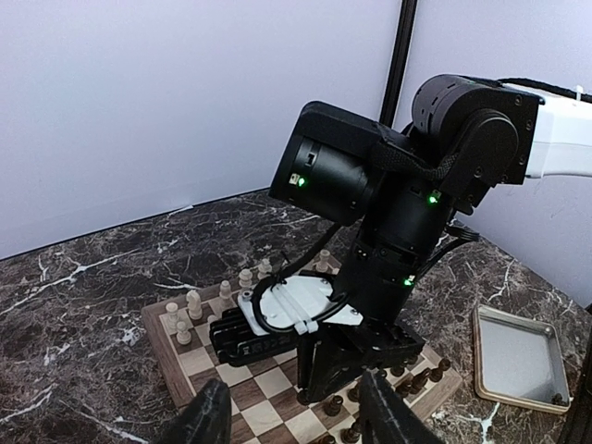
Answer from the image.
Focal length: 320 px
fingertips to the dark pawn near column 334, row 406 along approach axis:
113 millimeters
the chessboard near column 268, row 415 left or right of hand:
Left
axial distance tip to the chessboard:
106 millimeters
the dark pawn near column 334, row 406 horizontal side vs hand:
Right
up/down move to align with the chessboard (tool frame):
Down 190 millimeters
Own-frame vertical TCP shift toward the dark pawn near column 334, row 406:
Down
